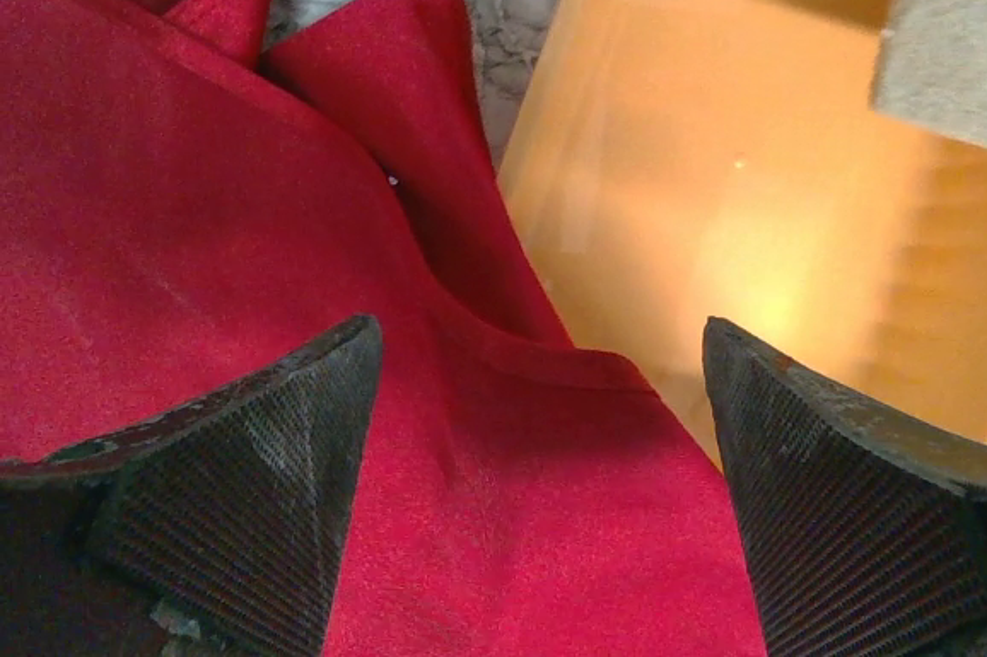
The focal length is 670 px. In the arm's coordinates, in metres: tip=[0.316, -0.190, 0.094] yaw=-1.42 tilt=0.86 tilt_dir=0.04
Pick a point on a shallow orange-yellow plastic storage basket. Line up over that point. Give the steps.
Shallow orange-yellow plastic storage basket: pixel (769, 214)
Going straight down, the gripper lands at: (511, 320)
Gap right in the picture ≈ 0.102 m
Gap up in the picture ≈ 0.029 m
Picture right, in the arm's axes = (cos(yaw), sin(yaw)) = (cos(-1.42), sin(-1.42)) = (0.150, -0.989)
Picture up, in the arm's axes = (-sin(yaw), cos(yaw)) = (0.989, 0.150)
Move = gap right × picture right + gap up × picture up = 0.102 × (0.150, -0.989) + 0.029 × (0.989, 0.150) = (0.044, -0.097) m
New position = tip + move = (0.316, -0.190) + (0.044, -0.097) = (0.360, -0.287) m
Distance to move = √(0.044² + (-0.097)²) = 0.107 m
Lined up before moving (within 0.02 m)? 0.107 ≥ 0.02, so no
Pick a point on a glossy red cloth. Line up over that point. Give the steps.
Glossy red cloth: pixel (205, 265)
Going straight down, the gripper lands at: (511, 320)
Gap right in the picture ≈ -0.088 m
Gap up in the picture ≈ 0.012 m
Picture right, in the arm's axes = (cos(yaw), sin(yaw)) = (cos(-1.42), sin(-1.42)) = (0.150, -0.989)
Picture up, in the arm's axes = (-sin(yaw), cos(yaw)) = (0.989, 0.150)
Move = gap right × picture right + gap up × picture up = -0.088 × (0.150, -0.989) + 0.012 × (0.989, 0.150) = (-0.001, 0.089) m
New position = tip + move = (0.316, -0.190) + (-0.001, 0.089) = (0.315, -0.101) m
Distance to move = √((-0.001)² + 0.089²) = 0.089 m
Lined up before moving (within 0.02 m)? 0.089 ≥ 0.02, so no
